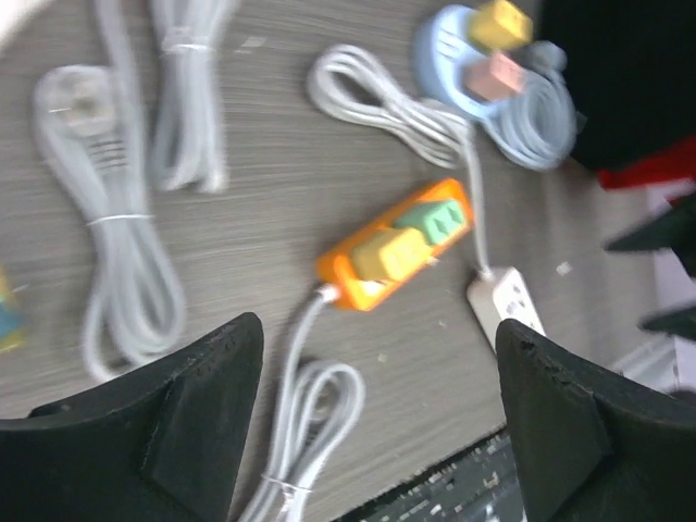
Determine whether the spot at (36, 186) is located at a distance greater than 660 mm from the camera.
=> No.
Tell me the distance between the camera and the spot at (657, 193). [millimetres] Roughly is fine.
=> About 739 mm.
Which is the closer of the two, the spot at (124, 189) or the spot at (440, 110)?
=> The spot at (124, 189).
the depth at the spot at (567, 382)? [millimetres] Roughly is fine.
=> About 85 mm.
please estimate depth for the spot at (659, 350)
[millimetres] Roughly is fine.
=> About 729 mm.
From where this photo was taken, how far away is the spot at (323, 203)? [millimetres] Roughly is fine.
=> About 385 mm.
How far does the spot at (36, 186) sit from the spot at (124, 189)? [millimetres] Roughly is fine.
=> About 47 mm.
